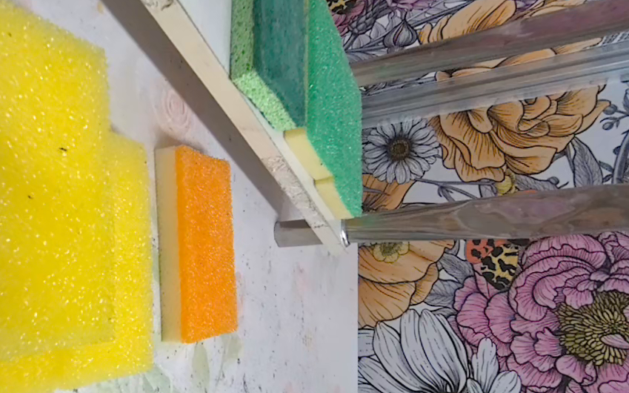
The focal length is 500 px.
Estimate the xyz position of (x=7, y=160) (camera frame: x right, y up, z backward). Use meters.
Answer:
(-0.099, 0.012, -0.144)

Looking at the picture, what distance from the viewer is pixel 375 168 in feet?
3.280

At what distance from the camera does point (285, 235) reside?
50.6 cm

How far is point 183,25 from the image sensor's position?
238 millimetres

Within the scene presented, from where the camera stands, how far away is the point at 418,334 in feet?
2.864

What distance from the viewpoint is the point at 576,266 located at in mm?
857

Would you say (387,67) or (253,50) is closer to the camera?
(253,50)

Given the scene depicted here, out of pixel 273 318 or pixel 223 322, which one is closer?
pixel 223 322

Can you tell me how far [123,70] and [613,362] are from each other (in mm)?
769

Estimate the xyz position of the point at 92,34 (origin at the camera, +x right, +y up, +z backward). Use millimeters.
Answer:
(-121, 85, -260)

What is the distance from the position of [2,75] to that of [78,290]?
75 millimetres

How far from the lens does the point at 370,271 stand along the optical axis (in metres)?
0.925

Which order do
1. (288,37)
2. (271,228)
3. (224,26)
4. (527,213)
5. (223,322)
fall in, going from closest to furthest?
(224,26) → (288,37) → (223,322) → (527,213) → (271,228)

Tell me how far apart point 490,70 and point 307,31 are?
2.146ft

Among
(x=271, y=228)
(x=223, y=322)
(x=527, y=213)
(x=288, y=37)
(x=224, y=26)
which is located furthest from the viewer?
(x=271, y=228)

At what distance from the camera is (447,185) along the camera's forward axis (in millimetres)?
956

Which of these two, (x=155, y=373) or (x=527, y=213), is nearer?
(x=155, y=373)

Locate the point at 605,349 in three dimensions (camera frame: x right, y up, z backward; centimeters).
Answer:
(37.1, -19.9, -81.4)

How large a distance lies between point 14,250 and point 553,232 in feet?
1.380

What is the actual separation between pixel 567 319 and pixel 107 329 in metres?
0.785

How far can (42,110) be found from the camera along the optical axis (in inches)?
6.37

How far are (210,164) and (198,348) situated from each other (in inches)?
4.72

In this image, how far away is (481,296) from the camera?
34.35 inches
